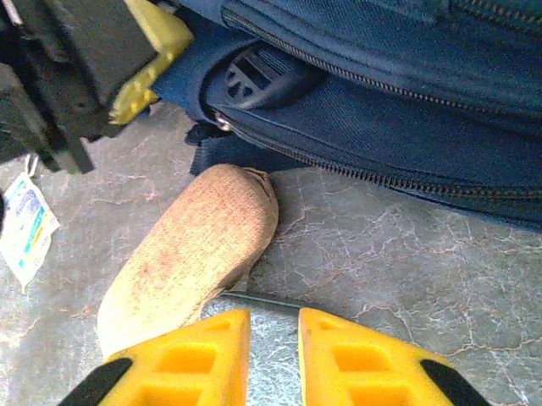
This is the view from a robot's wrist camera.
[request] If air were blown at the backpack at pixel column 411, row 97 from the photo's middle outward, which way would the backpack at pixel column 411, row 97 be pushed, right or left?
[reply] right
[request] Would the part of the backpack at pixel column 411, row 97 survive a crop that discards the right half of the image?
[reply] no
